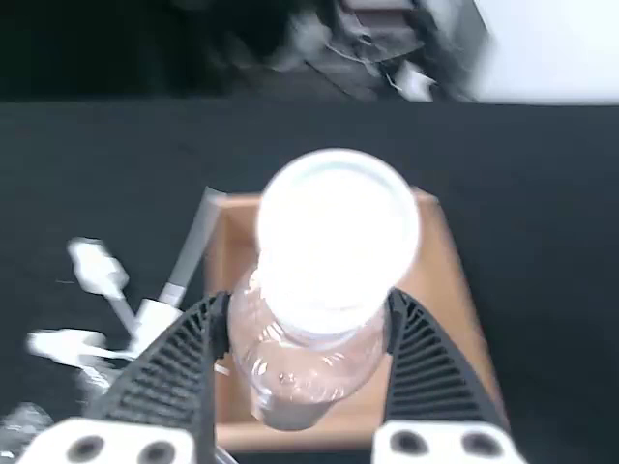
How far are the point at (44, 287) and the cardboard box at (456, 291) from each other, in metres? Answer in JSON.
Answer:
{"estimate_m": 0.284}
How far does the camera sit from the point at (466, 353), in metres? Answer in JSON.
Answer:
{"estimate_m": 0.256}
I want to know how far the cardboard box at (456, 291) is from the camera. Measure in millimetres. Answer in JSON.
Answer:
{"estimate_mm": 270}
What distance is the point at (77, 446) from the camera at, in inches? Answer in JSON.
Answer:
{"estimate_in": 2.9}
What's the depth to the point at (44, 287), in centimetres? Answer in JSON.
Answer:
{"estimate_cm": 31.8}
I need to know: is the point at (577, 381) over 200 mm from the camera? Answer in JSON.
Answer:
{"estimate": true}
